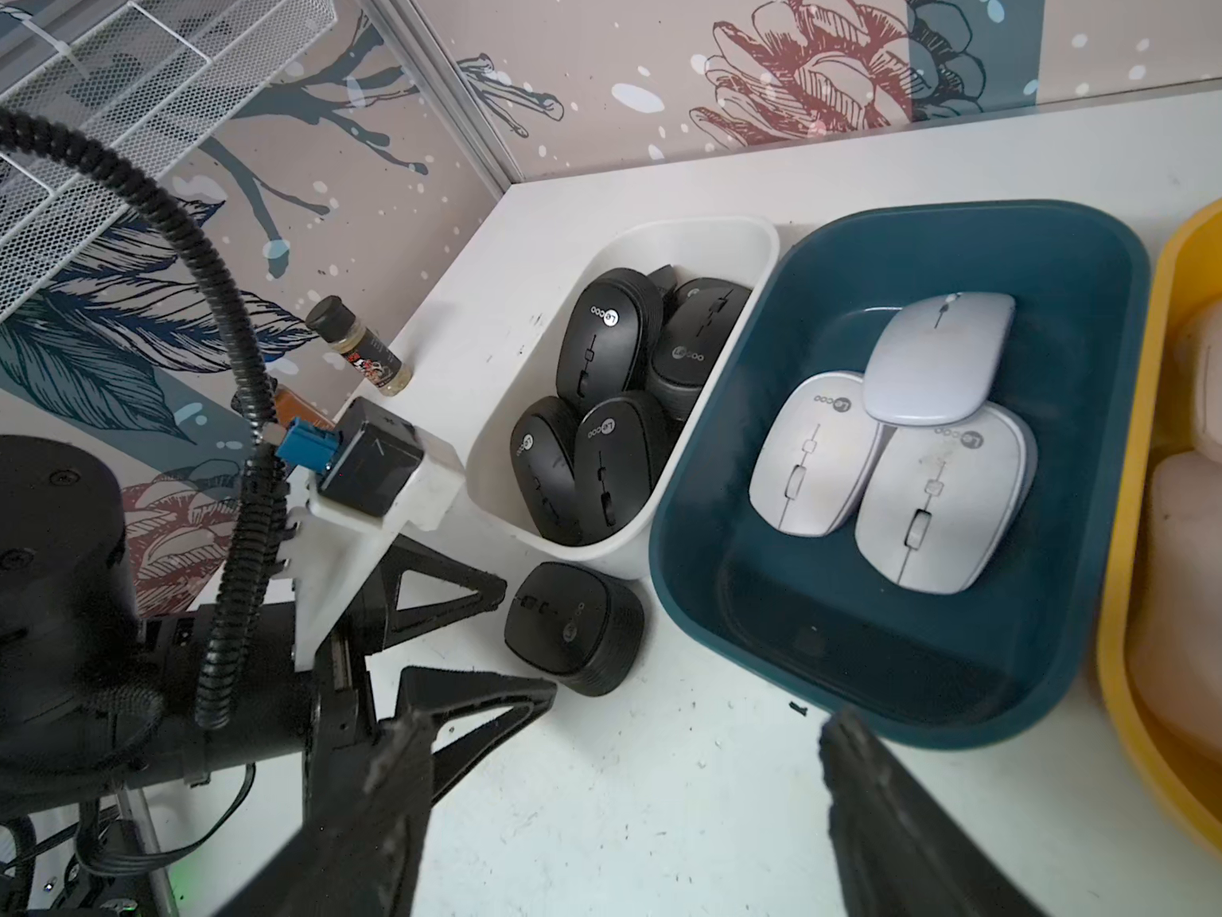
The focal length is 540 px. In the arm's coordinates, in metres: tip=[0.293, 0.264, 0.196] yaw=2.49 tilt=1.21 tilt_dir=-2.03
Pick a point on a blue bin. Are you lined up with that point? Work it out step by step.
Blue bin: pixel (953, 669)
Spot straight below the gripper: (833, 844)
Error right in the image: about 0.064 m
Error up in the image: about 0.054 m
Image right, in the arm's axes = (cos(yaw), sin(yaw)) = (cos(2.49), sin(2.49)) = (-0.795, 0.606)
Image up, in the arm's axes = (-sin(yaw), cos(yaw)) = (-0.606, -0.795)
Move = error right * image right + error up * image up = 0.064 * (-0.795, 0.606) + 0.054 * (-0.606, -0.795) = (-0.084, -0.004) m
Goal = tip + move = (0.293, 0.264) + (-0.084, -0.004) = (0.209, 0.260) m
Length of the move = sqrt((-0.084)^2 + (-0.004)^2) = 0.084 m
Lined up (within 0.02 m)? 0.084 >= 0.02, so no
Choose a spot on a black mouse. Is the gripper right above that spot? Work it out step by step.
Black mouse: pixel (619, 308)
Spot straight below the gripper: (833, 844)
Error right in the image: about -0.054 m
Error up in the image: about 0.254 m
Image right, in the arm's axes = (cos(yaw), sin(yaw)) = (cos(2.49), sin(2.49)) = (-0.795, 0.606)
Image up, in the arm's axes = (-sin(yaw), cos(yaw)) = (-0.606, -0.795)
Move = error right * image right + error up * image up = -0.054 * (-0.795, 0.606) + 0.254 * (-0.606, -0.795) = (-0.111, -0.235) m
Goal = tip + move = (0.293, 0.264) + (-0.111, -0.235) = (0.182, 0.029) m
Length of the move = sqrt((-0.111)^2 + (-0.235)^2) = 0.260 m
Lined up (within 0.02 m)? 0.260 >= 0.02, so no
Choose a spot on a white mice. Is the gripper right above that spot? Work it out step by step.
White mice: pixel (820, 450)
Spot straight below the gripper: (833, 844)
Error right in the image: about 0.037 m, after correcting for the viewing angle (in raw pixels, the point is left of the landing spot)
Error up in the image: about 0.154 m
Image right, in the arm's axes = (cos(yaw), sin(yaw)) = (cos(2.49), sin(2.49)) = (-0.795, 0.606)
Image up, in the arm's axes = (-sin(yaw), cos(yaw)) = (-0.606, -0.795)
Move = error right * image right + error up * image up = 0.037 * (-0.795, 0.606) + 0.154 * (-0.606, -0.795) = (-0.123, -0.100) m
Goal = tip + move = (0.293, 0.264) + (-0.123, -0.100) = (0.170, 0.164) m
Length of the move = sqrt((-0.123)^2 + (-0.100)^2) = 0.159 m
Lined up (within 0.02 m)? 0.159 >= 0.02, so no
